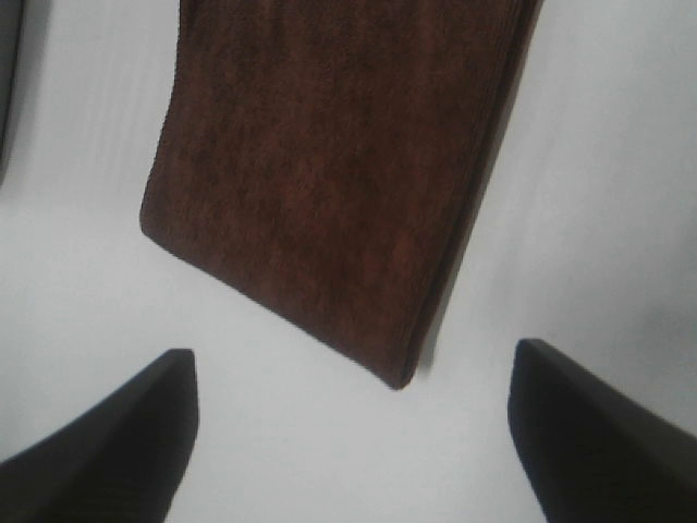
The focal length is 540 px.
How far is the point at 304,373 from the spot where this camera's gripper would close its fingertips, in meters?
0.121

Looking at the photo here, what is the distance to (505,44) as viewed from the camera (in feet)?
0.572

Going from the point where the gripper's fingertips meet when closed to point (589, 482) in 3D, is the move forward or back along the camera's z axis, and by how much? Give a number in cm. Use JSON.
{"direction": "back", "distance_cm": 3.3}

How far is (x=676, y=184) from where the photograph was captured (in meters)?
0.152

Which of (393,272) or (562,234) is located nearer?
(562,234)

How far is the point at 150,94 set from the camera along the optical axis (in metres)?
0.287

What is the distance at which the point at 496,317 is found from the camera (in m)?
0.184

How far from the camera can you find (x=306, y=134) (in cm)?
22.5

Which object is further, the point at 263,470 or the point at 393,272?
the point at 263,470

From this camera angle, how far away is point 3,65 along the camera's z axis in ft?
1.170

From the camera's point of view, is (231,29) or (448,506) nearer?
(448,506)

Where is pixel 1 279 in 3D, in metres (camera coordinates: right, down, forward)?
(-0.252, 0.027, 0.399)

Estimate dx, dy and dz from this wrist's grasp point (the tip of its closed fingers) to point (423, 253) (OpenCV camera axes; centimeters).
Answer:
(2.6, -2.8, 7.2)

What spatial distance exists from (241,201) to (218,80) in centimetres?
5.8

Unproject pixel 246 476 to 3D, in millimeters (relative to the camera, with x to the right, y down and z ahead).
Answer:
(-49, 112, 263)

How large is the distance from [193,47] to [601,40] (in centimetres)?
18.4

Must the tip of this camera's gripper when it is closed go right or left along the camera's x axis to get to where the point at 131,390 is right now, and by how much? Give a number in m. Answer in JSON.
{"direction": "left", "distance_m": 0.038}

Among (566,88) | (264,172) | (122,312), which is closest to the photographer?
(566,88)

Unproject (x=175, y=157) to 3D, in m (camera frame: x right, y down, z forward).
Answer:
(-0.087, -0.043, 0.274)

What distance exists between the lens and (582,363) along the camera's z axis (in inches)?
6.66

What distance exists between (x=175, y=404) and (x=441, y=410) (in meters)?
0.118

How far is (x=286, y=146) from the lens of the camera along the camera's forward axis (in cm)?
23.2

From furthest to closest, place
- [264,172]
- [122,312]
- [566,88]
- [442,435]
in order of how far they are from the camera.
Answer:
[122,312] > [264,172] > [442,435] > [566,88]

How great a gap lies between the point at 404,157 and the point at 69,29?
24.4 cm

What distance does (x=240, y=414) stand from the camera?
0.263m

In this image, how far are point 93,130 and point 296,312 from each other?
7.06 inches

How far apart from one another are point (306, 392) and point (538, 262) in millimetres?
117
